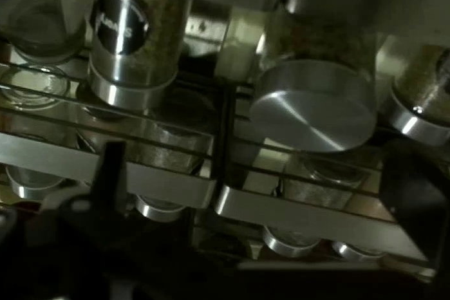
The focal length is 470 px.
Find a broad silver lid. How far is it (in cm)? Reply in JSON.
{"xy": [314, 100], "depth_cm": 15.8}
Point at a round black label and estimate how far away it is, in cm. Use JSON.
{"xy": [120, 24], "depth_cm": 19.7}
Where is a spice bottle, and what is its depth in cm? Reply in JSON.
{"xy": [449, 82], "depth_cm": 21.6}
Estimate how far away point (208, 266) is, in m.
0.087
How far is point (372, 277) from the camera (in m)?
0.093
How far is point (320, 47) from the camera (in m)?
0.164
